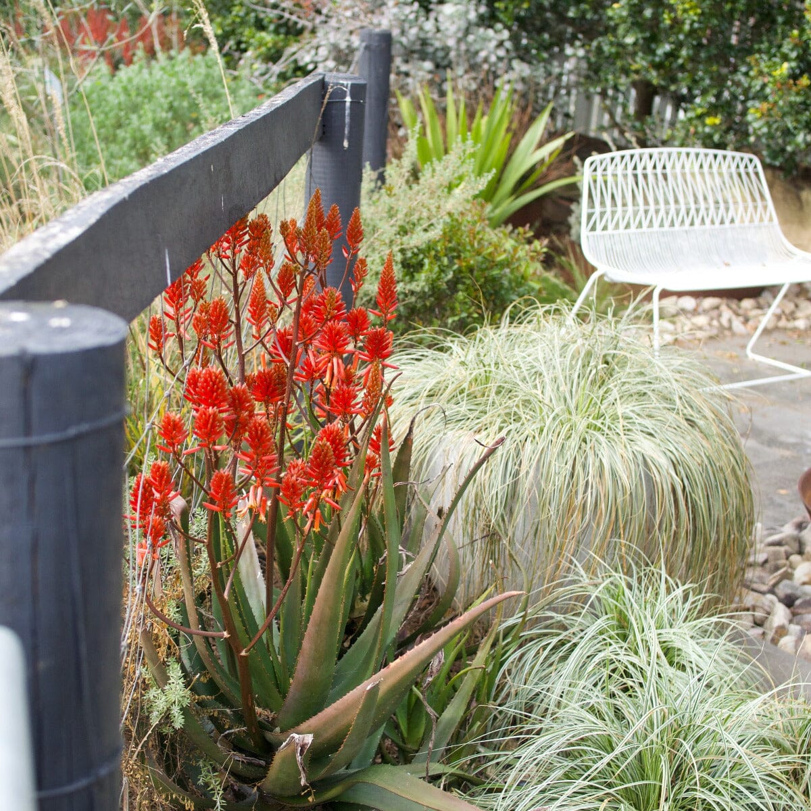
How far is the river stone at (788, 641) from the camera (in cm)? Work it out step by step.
Opposite edges: (796, 624), (785, 651)
Actual span ≈ 8.3 cm
Span in pixels = √((796 - 785)² + (651 - 624)²) = 29 px
Focal length ≈ 890 px
Distance from the camera = focal length × actual span / span in pixels = 890 × 8.3 / 29 = 254.7 cm
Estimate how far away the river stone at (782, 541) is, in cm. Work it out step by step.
Opposite edges: (763, 544), (799, 541)
Actual span ≈ 13.0 cm
Span in pixels = √((799 - 763)² + (544 - 541)²) = 36 px
Distance from the camera = focal length × actual span / span in pixels = 890 × 13.0 / 36 = 321.4 cm
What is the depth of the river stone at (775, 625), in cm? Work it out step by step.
Opposite edges: (786, 607), (768, 642)
Actual span ≈ 11.9 cm
Span in pixels = √((786 - 768)² + (642 - 607)²) = 39 px
Distance from the camera = focal length × actual span / span in pixels = 890 × 11.9 / 39 = 271.6 cm
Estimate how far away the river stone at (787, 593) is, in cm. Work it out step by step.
Opposite edges: (775, 585), (793, 605)
Actual span ≈ 8.6 cm
Span in pixels = √((793 - 775)² + (605 - 585)²) = 27 px
Distance from the camera = focal length × actual span / span in pixels = 890 × 8.6 / 27 = 283.5 cm
